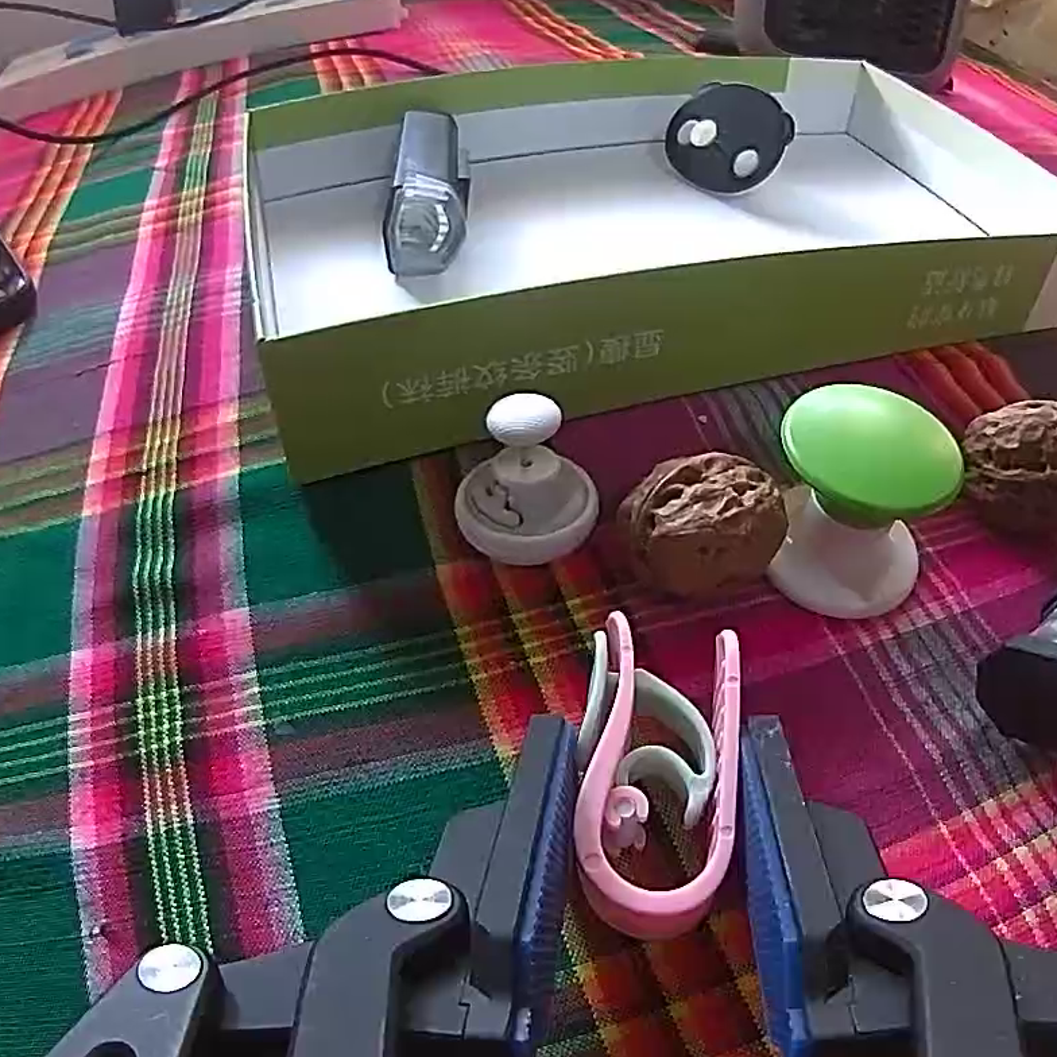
**Question:** width of the walnut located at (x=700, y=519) more than 0.01m? (Y/N)
**Answer:** Y.

**Question:** the move from the walnut located at (x=700, y=519) to the plaid cloth located at (x=11, y=684) in camera left/right, up/down, forward/back? Report lengths in m.
**Answer:** Left 0.130m; down 0.031m; back 0.013m.

